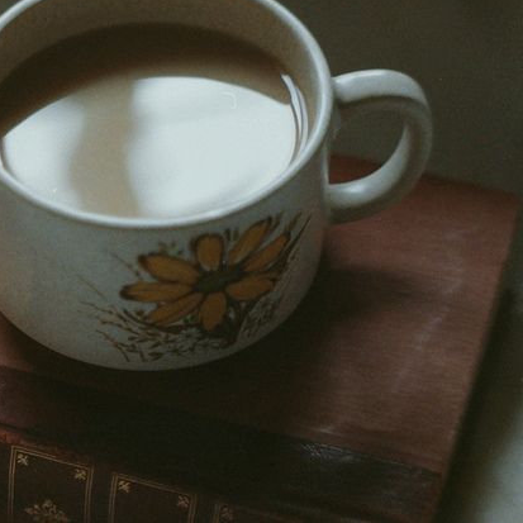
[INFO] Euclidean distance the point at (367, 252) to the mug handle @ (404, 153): 41mm.
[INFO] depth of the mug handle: 544mm.
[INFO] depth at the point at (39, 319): 529mm.
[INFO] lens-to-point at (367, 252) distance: 573mm.
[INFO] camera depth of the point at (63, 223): 496mm.
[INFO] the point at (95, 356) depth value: 529mm.
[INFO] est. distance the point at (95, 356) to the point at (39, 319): 18mm.
